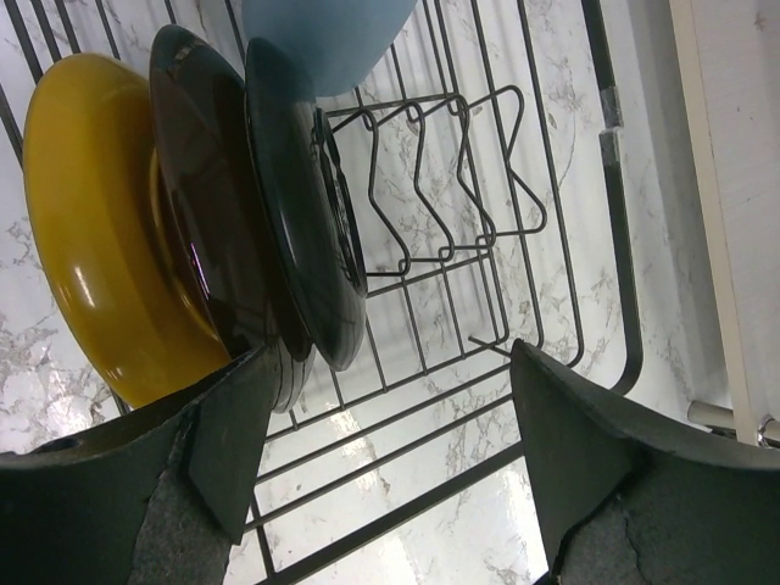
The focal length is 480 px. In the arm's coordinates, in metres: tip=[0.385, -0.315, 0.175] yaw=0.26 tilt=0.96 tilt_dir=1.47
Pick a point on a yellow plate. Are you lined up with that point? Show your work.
Yellow plate: at (131, 313)
Where the gripper would land if it went straight down: (343, 341)
Offset right in the picture ~ -0.073 m
Offset up in the picture ~ 0.013 m
Picture right, in the arm's axes = (cos(yaw), sin(yaw)) = (cos(0.26), sin(0.26)) = (0.966, 0.257)
Picture up, in the arm's axes = (-sin(yaw), cos(yaw)) = (-0.257, 0.966)
Move = offset right * picture right + offset up * picture up = -0.073 * (0.966, 0.257) + 0.013 * (-0.257, 0.966) = (-0.074, -0.006) m
Target = tip + move = (0.385, -0.315) + (-0.074, -0.006) = (0.311, -0.321) m
Distance to move = sqrt((-0.074)**2 + (-0.006)**2) = 0.074 m
Lined up (within 0.02 m)? 0.074 >= 0.02, so no
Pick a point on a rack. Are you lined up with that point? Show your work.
Rack: at (456, 252)
Where the gripper would land if it went straight down: (343, 341)
Offset right in the picture ~ 0.128 m
Offset up in the picture ~ 0.048 m
Picture right, in the arm's axes = (cos(yaw), sin(yaw)) = (cos(0.26), sin(0.26)) = (0.966, 0.257)
Picture up, in the arm's axes = (-sin(yaw), cos(yaw)) = (-0.257, 0.966)
Move = offset right * picture right + offset up * picture up = 0.128 * (0.966, 0.257) + 0.048 * (-0.257, 0.966) = (0.111, 0.079) m
Target = tip + move = (0.385, -0.315) + (0.111, 0.079) = (0.496, -0.236) m
Distance to move = sqrt(0.111**2 + 0.079**2) = 0.136 m
Lined up (within 0.02 m)? 0.136 >= 0.02, so no
